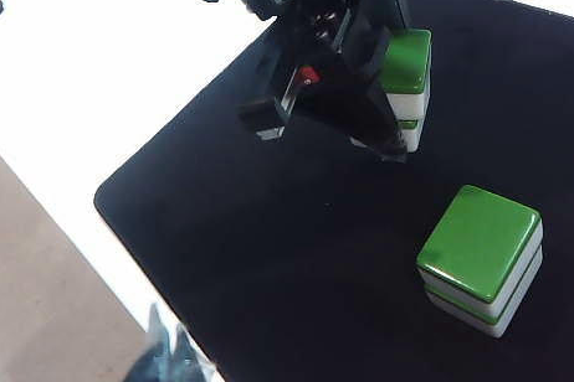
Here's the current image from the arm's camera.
* **the green-topped tile at <472, 249> distance (gripper tips):** 17.5 centimeters
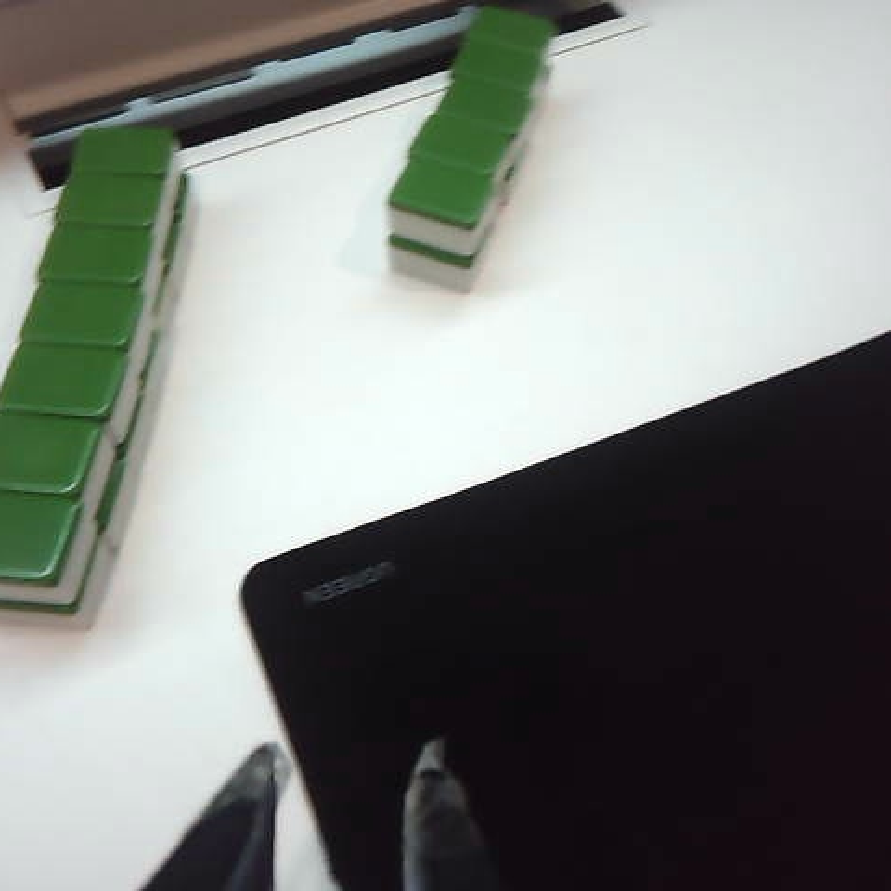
* **the green-topped tile at <8, 537> distance (gripper tips):** 23.4 centimeters
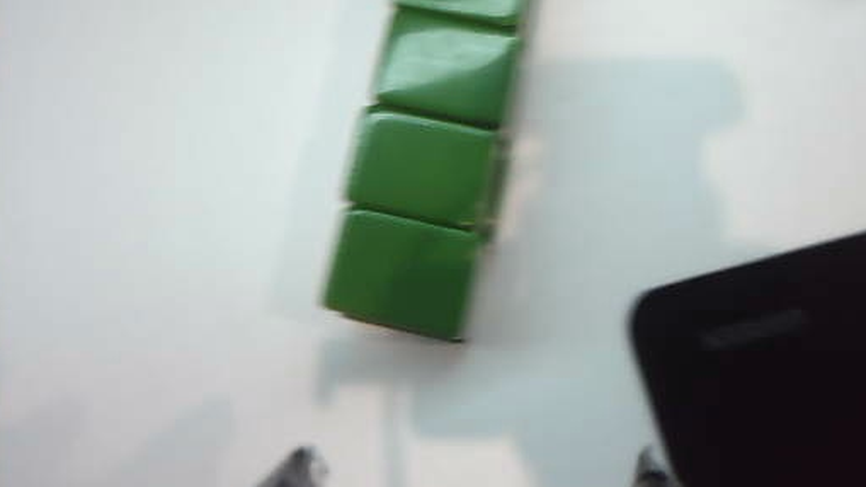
* **the green-topped tile at <402, 271> distance (gripper tips):** 14.2 centimeters
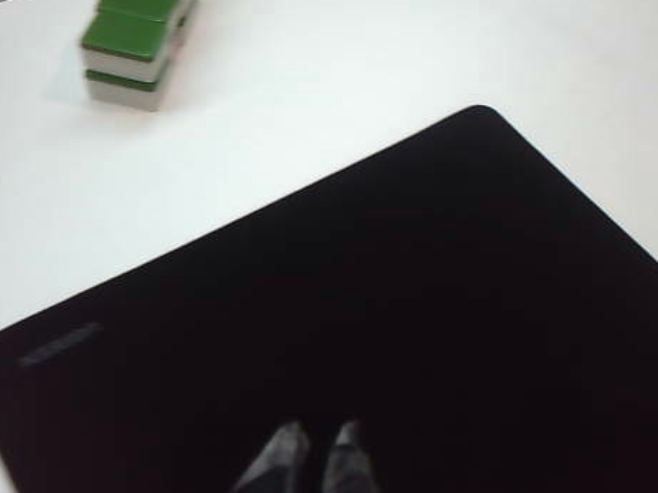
* **the green-topped tile at <114, 33> distance (gripper tips):** 36.2 centimeters
